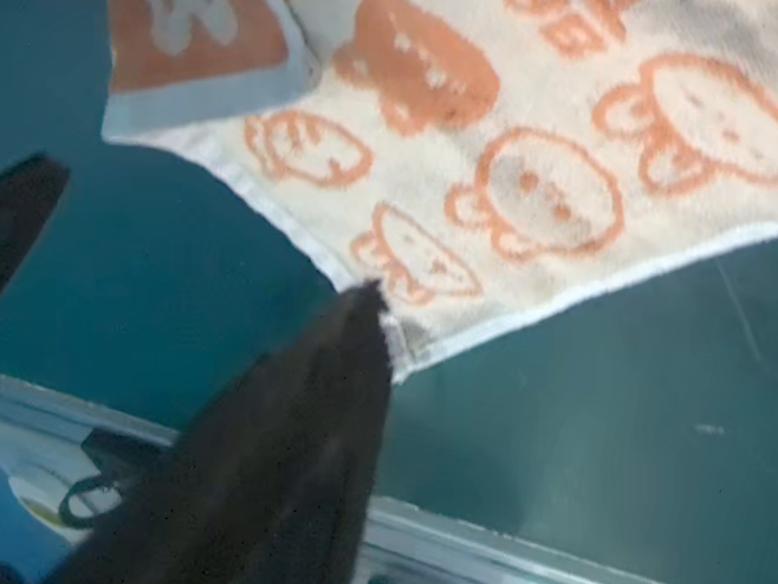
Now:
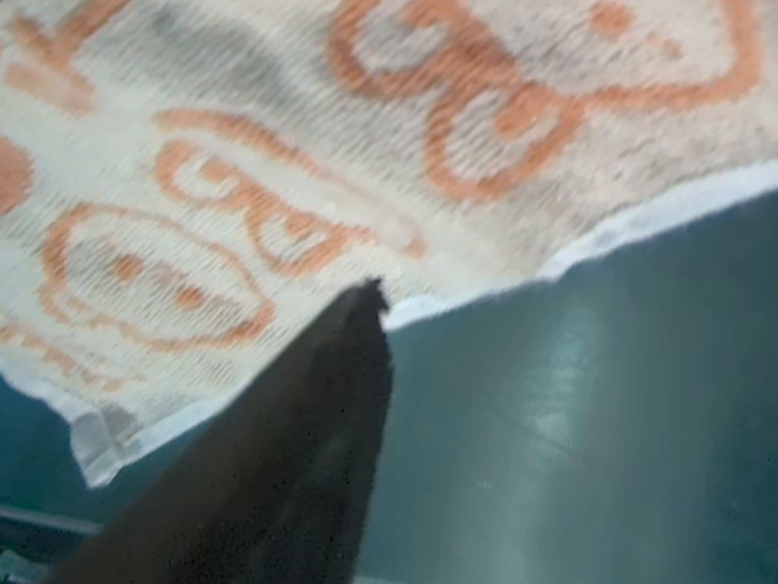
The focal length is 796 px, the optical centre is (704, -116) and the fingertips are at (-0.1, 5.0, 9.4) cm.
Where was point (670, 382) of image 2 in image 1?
out of view
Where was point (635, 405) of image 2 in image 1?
out of view
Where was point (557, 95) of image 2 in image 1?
out of view
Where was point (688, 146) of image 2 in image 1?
out of view
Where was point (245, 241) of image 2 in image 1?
[632, 169]
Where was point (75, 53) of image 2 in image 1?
[625, 10]
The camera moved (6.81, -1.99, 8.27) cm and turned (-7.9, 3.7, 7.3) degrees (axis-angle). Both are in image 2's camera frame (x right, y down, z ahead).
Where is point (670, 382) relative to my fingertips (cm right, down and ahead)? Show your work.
In image 1: out of view, so can't triangulate
Depth ≈ 17.0 cm
Right of the camera ≈ -0.7 cm
Down from the camera ≈ 10.0 cm
Offset = (right, down, depth) - fingertips = (-0.7, 10.0, 17.0) - (-0.1, 5.0, 9.4) = (-0.6, 5.0, 7.6) cm
Between the fingers? no
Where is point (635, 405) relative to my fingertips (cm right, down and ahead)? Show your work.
In image 1: out of view, so can't triangulate
Depth ≈ 18.0 cm
Right of the camera ≈ -1.6 cm
Down from the camera ≈ 11.1 cm
Offset = (right, down, depth) - fingertips = (-1.6, 11.1, 18.0) - (-0.1, 5.0, 9.4) = (-1.5, 6.1, 8.6) cm
Between the fingers? no
